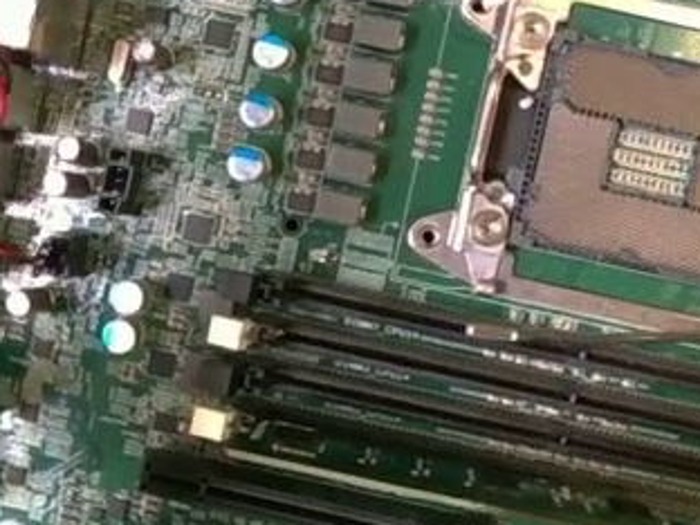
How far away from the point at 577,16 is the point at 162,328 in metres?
0.123

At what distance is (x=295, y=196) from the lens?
21.0 centimetres

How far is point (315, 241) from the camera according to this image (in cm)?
21.1

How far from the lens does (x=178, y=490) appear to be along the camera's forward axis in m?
0.206

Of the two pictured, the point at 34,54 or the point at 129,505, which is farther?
the point at 129,505

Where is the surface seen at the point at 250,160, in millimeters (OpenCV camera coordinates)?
(-23, -23, 202)

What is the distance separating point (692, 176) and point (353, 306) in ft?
0.279

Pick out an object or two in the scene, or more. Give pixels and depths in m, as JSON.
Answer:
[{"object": "square socket", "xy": [656, 160], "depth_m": 0.203}]

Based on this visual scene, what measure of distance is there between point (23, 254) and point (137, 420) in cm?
4.8

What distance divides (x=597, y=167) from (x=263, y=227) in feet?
0.262

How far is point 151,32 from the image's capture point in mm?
210

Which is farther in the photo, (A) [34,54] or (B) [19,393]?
(B) [19,393]

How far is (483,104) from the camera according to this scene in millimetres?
203

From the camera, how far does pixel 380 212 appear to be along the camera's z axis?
0.209m

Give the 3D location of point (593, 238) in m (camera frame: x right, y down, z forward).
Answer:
(0.057, -0.006, 0.204)

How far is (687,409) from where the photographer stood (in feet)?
0.673

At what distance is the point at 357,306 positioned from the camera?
0.206 m
